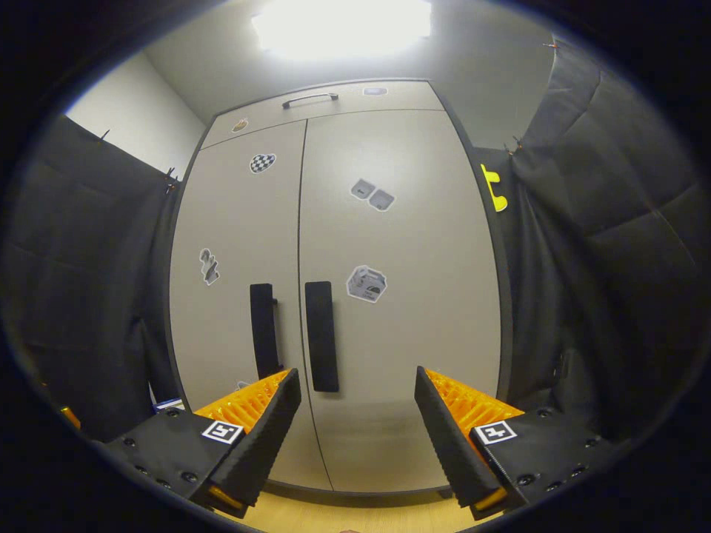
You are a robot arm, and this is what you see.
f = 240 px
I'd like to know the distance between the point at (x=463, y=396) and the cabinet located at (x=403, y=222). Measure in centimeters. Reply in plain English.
Taking depth into account, the point at (x=463, y=396) and the cabinet located at (x=403, y=222) are 23.6cm apart.

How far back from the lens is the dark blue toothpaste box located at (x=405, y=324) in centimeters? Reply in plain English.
No dark blue toothpaste box in view, so I can't say.

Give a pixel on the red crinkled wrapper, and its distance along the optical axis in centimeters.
There isn't a red crinkled wrapper in this view.

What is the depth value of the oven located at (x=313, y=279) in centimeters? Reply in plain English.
I can't answer that: there isn't an oven in the photo.

